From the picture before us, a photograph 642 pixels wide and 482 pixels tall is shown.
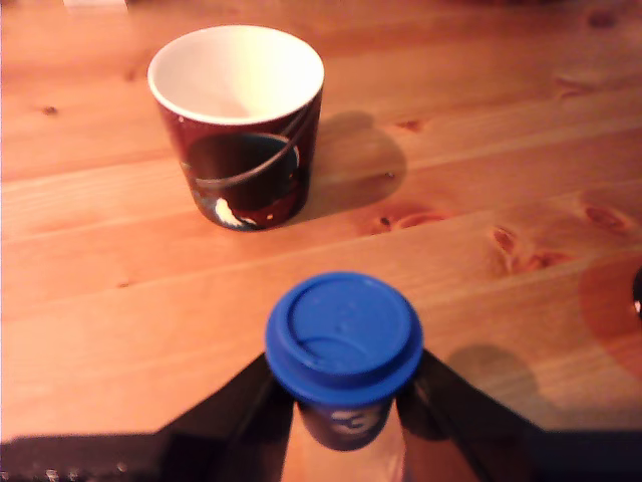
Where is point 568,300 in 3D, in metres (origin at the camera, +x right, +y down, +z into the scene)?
(0.129, 0.031, 0.239)

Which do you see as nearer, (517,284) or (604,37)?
(517,284)

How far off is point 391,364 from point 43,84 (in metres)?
0.355

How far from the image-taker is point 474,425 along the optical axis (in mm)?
80

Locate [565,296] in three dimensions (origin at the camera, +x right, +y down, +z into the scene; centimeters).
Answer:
(12.8, 2.9, 24.0)

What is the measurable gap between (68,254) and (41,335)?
47mm

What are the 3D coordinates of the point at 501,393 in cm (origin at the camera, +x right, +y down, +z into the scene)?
(8.1, 6.8, 20.6)

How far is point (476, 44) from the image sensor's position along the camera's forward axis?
404mm

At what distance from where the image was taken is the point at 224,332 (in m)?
0.217

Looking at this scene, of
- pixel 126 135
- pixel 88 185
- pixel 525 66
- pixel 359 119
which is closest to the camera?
pixel 88 185

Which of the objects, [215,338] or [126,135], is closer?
[215,338]

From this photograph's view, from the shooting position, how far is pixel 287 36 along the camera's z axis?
9.37 inches

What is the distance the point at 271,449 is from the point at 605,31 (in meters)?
0.497

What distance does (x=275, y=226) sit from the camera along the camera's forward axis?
25.9 cm

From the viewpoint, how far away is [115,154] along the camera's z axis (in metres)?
0.292

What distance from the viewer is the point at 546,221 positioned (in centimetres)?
27.3

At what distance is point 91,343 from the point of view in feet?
0.692

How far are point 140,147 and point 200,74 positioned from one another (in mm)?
79

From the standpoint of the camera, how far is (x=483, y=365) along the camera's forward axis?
0.214 m

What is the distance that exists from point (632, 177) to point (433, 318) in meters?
0.185

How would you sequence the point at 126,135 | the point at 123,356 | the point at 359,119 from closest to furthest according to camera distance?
the point at 123,356 < the point at 126,135 < the point at 359,119

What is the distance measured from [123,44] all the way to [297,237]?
249 millimetres

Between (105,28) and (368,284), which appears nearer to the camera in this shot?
(368,284)
